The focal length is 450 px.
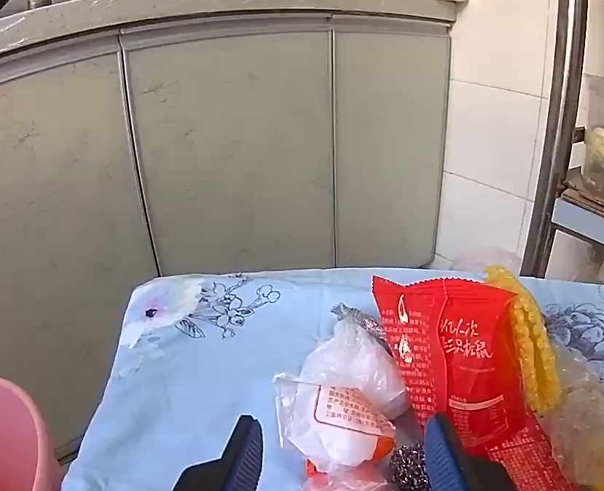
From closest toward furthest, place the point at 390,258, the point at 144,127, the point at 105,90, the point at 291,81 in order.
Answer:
the point at 105,90, the point at 144,127, the point at 291,81, the point at 390,258

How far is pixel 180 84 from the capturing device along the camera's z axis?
663mm

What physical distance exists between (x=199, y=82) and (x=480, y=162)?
28.28 inches

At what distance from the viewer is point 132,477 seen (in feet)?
0.723

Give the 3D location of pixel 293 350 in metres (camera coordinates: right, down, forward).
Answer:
(-0.006, 0.075, 0.319)

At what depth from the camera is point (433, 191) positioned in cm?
117.2

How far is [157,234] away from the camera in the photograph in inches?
28.69

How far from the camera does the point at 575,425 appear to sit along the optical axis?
17.6cm

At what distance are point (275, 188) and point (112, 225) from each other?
12.41 inches

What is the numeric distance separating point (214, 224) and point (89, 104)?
1.021 ft

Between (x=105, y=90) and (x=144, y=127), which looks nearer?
(x=105, y=90)

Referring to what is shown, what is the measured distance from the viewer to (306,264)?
97.2cm

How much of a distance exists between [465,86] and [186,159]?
0.708m

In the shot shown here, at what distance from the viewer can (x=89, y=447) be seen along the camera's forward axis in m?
0.235

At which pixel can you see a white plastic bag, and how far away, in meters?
[342, 401], 0.200 meters

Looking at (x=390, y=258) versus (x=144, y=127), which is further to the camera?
(x=390, y=258)

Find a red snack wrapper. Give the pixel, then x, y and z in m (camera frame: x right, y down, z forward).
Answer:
[452, 371], at (0.071, 0.059, 0.200)

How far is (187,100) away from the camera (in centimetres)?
68.0

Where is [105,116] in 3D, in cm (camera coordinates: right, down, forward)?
(-29.2, -19.8, 60.7)
